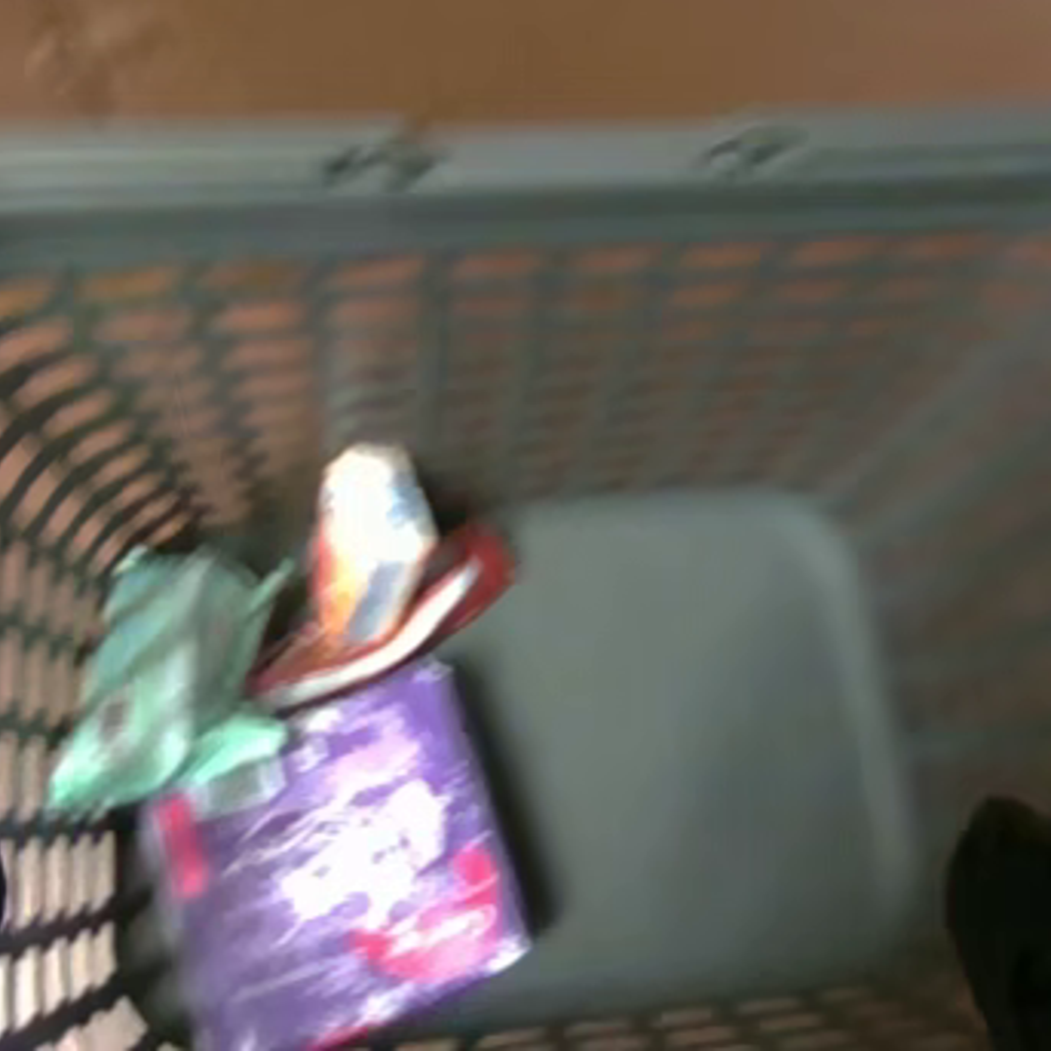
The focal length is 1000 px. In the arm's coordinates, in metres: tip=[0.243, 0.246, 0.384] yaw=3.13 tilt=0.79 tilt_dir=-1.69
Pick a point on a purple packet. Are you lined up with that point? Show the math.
Purple packet: at (338, 902)
Going straight down, the gripper lands at: (387, 844)
Gap right in the picture ≈ -0.018 m
Gap up in the picture ≈ -0.021 m
Picture right, in the arm's axes = (cos(yaw), sin(yaw)) = (cos(3.13), sin(3.13)) = (-1.000, 0.012)
Picture up, in the arm's axes = (-sin(yaw), cos(yaw)) = (-0.012, -1.000)
Move = gap right × picture right + gap up × picture up = -0.018 × (-1.000, 0.012) + (-0.021) × (-0.012, -1.000) = (0.018, 0.021) m
Target = tip + move = (0.243, 0.246) + (0.018, 0.021) = (0.261, 0.267) m
Distance to move = √(0.018² + 0.021²) = 0.028 m
Lined up (within 0.02 m)? 0.028 ≥ 0.02, so no
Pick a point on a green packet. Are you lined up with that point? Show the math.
Green packet: at (170, 724)
Going straight down, the gripper lands at: (387, 844)
Gap right in the picture ≈ -0.081 m
Gap up in the picture ≈ 0.041 m
Picture right, in the arm's axes = (cos(yaw), sin(yaw)) = (cos(3.13), sin(3.13)) = (-1.000, 0.012)
Picture up, in the arm's axes = (-sin(yaw), cos(yaw)) = (-0.012, -1.000)
Move = gap right × picture right + gap up × picture up = -0.081 × (-1.000, 0.012) + 0.041 × (-0.012, -1.000) = (0.081, -0.042) m
Target = tip + move = (0.243, 0.246) + (0.081, -0.042) = (0.324, 0.204) m
Distance to move = √(0.081² + (-0.042)²) = 0.091 m
Lined up (within 0.02 m)? 0.091 ≥ 0.02, so no
